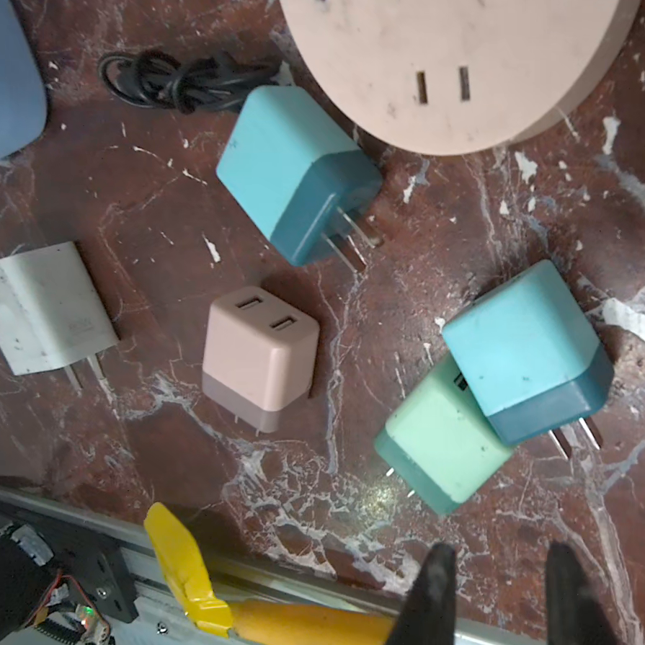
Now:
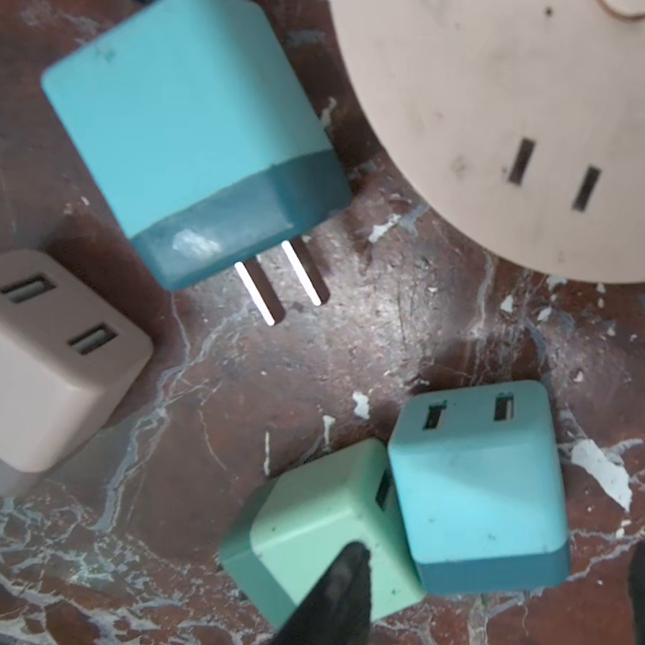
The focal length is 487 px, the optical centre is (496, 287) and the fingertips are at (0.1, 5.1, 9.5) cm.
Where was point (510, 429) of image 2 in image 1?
[507, 287]
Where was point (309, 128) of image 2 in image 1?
[334, 139]
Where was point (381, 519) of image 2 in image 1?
[461, 395]
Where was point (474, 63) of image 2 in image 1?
[374, 44]
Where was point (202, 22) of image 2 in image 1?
[262, 103]
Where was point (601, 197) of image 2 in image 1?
[474, 83]
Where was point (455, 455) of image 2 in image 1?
[476, 319]
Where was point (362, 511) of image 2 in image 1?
[445, 390]
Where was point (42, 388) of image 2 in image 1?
[263, 353]
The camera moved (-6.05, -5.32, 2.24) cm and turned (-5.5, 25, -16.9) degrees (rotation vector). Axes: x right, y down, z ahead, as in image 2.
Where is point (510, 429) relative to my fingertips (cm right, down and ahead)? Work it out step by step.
Match in image 1: (507, 287)
Lens distortion: small
Corrected for the turn = (507, 287) rotated by (5.5, -25, 16.9) degrees = (292, 208)
Disparity in y = 208 - 429 = -221 px
Pixels from centre = 208 - 287 = -79 px
Depth = (focal length * move down - pixels from centre * move ahead) / disparity = (487 * (-5.32) - (-79) * 2.24) / (-221) = (-2590.84 - (-176.96)) / (-221) = -2413.88 / (-221) = 10.9 cm
Right of the camera: about 0.3 cm
Down from the camera: about 3.0 cm
From the fingertips = (right, down, depth) - fingertips = (0.3, 3.0, 10.9) - (0.1, 5.1, 9.5) = (0.2, -2.1, 1.4) cm
Would the fingertips close on that exact spot? no
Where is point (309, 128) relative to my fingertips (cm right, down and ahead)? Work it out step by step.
Match in image 1: (334, 139)
Lens distortion: small
Corrected for the turn = (334, 139) rotated by (5.5, -25, 16.9) degrees = (108, -57)
Disparity in x = 108 - 309 = -201 px
Pixels from centre = 108 - 496 = -388 px
Depth = (focal length * move right - pixels from centre * move ahead) / disparity = (487 * (-6.05) - (-388) * 2.24) / (-201) = (-2946.35 - (-869.12)) / (-201) = -2077.23 / (-201) = 10.3 cm
Right of the camera: about -3.9 cm
Down from the camera: about -3.1 cm
From the fingertips = (right, down, depth) - fingertips = (-3.9, -3.1, 10.3) - (0.1, 5.1, 9.5) = (-4.0, -8.2, 0.8) cm
Would the fingertips close on that exact spot? no
